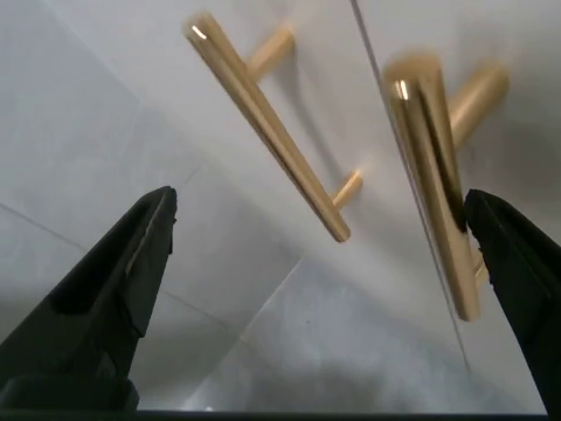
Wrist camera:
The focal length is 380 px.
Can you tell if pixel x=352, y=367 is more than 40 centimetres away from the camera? Yes
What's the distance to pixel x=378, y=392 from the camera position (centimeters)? 69.8
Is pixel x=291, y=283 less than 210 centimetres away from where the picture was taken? Yes
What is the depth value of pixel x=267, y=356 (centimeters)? 86.0
